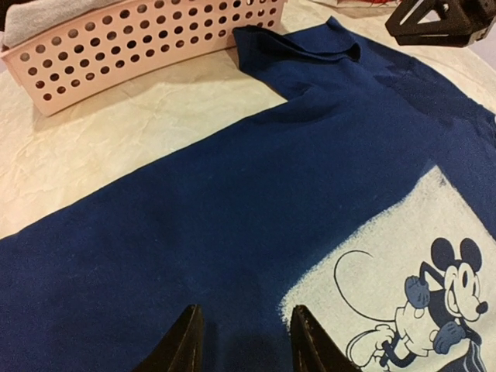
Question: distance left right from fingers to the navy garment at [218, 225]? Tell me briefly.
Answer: Maybe 17 millimetres to the left.

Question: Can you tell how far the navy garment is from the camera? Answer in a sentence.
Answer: That's 155 millimetres.

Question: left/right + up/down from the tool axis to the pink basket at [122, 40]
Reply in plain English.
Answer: 106 millimetres to the left and 118 millimetres up in the gripper's own frame.

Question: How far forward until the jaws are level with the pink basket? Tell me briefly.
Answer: Close to 156 millimetres.

